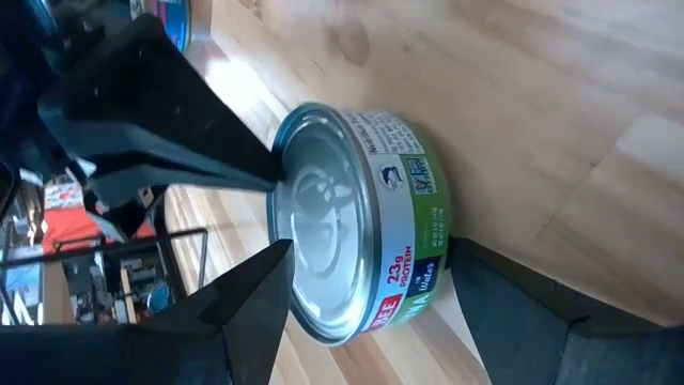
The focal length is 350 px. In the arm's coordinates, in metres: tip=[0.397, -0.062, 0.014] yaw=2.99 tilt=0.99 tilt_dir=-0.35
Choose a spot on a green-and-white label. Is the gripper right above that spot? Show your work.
Green-and-white label: pixel (407, 181)
Where the gripper would land: (376, 256)
Gap right in the image: about 0.011 m
Gap up in the image: about 0.025 m
Image right, in the arm's axes = (cos(yaw), sin(yaw)) = (cos(2.99), sin(2.99)) = (-0.989, 0.151)
Image up, in the arm's axes = (-sin(yaw), cos(yaw)) = (-0.151, -0.989)
Move = gap right * image right + gap up * image up = 0.011 * (-0.989, 0.151) + 0.025 * (-0.151, -0.989) = (-0.015, -0.023) m
New position = tip + move = (0.397, -0.062) + (-0.015, -0.023) = (0.382, -0.085) m
Distance to move = sqrt((-0.015)^2 + (-0.023)^2) = 0.027 m
Lined up (within 0.02 m)? 0.027 >= 0.02, so no
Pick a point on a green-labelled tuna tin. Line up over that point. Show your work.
Green-labelled tuna tin: pixel (357, 203)
Where the gripper would land: (376, 256)
Gap right in the image: about 0.005 m (as if seen from straight overhead; perspective puts the point's pixel left of the landing spot)
Gap up in the image: about 0.019 m
Image right, in the arm's axes = (cos(yaw), sin(yaw)) = (cos(2.99), sin(2.99)) = (-0.989, 0.151)
Image up, in the arm's axes = (-sin(yaw), cos(yaw)) = (-0.151, -0.989)
Move = gap right * image right + gap up * image up = 0.005 * (-0.989, 0.151) + 0.019 * (-0.151, -0.989) = (-0.008, -0.018) m
New position = tip + move = (0.397, -0.062) + (-0.008, -0.018) = (0.389, -0.080) m
Distance to move = sqrt((-0.008)^2 + (-0.018)^2) = 0.01970 m
Already lined up (within 0.02 m)? 0.01970 < 0.02, so yes
